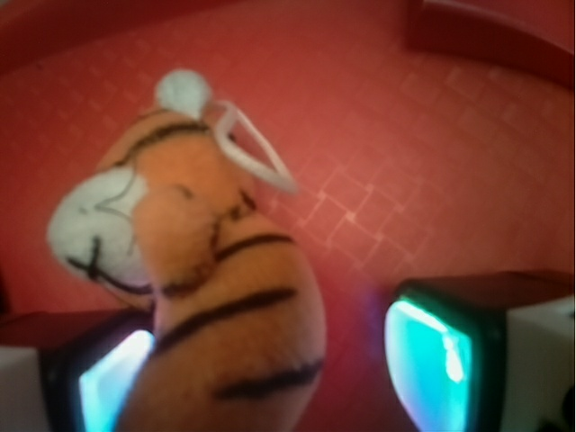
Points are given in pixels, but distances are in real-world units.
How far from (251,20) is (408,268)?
0.078 metres

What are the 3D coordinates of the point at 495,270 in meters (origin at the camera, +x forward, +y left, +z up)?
(0.064, -0.050, -0.011)

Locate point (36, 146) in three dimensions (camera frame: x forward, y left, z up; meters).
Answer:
(0.084, 0.072, 0.022)

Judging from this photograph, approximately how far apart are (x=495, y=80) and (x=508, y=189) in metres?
0.029

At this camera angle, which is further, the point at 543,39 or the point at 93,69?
the point at 93,69

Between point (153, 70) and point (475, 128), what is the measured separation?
0.285 ft

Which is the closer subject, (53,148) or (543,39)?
(543,39)

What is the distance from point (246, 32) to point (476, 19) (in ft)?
0.189

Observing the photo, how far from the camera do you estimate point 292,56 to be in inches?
3.05

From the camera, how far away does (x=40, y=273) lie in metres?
0.078

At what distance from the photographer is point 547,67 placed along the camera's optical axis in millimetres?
66

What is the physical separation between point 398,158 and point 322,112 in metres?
0.022

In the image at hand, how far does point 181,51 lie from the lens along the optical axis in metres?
0.082

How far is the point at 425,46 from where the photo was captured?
73 millimetres

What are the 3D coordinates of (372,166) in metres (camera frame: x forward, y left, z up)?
(0.071, -0.024, 0.013)

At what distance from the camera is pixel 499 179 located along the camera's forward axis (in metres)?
0.066

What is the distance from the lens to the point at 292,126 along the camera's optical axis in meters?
0.075

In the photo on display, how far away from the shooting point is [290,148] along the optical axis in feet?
0.242

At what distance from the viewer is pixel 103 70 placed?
85mm
